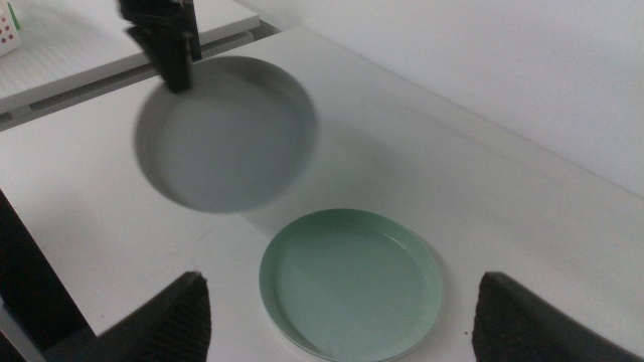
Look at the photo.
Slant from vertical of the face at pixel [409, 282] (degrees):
89 deg
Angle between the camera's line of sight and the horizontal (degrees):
42 deg
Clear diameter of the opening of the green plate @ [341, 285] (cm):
17 cm
